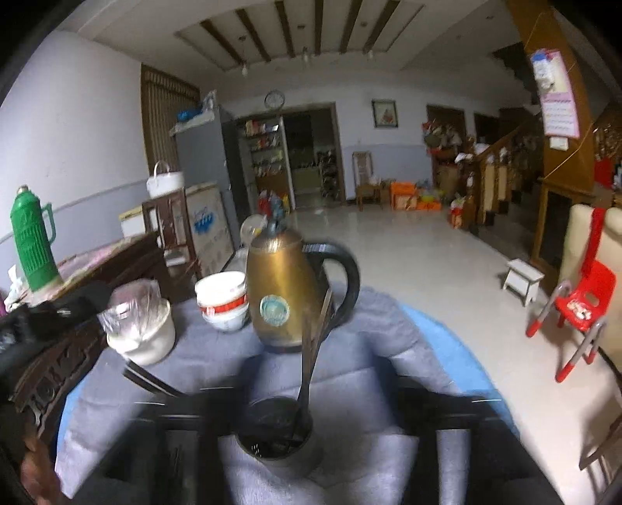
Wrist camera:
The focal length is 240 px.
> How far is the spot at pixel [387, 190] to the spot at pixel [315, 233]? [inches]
Around 74.7 inches.
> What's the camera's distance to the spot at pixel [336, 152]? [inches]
It's roughly 161.0 inches from the lens.
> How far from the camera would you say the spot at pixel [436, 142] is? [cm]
Looks like 382.9 centimetres.
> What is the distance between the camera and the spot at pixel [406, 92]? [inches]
About 133.2 inches from the camera.
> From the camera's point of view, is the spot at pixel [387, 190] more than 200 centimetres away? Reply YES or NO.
YES
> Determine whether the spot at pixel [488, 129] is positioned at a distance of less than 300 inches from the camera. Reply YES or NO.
YES
